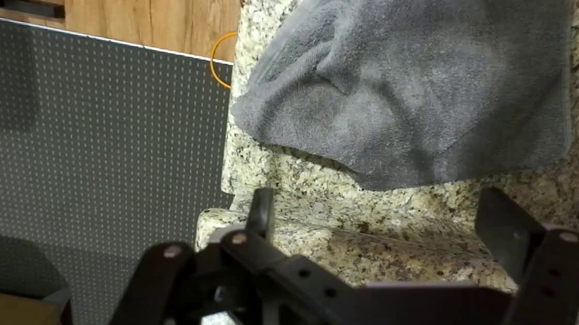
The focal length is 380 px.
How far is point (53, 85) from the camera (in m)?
1.339
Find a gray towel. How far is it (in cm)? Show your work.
Pixel: (413, 93)
Edge pixels: (248, 85), (568, 85)
Size in pixels = 568 - 248 = 320 px
Real size ~ 38.2 cm
Depth = focal length * real size / size in pixels = 380 * 38.2 / 320 = 45.4 cm
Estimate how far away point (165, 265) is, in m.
0.100
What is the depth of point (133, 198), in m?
1.518
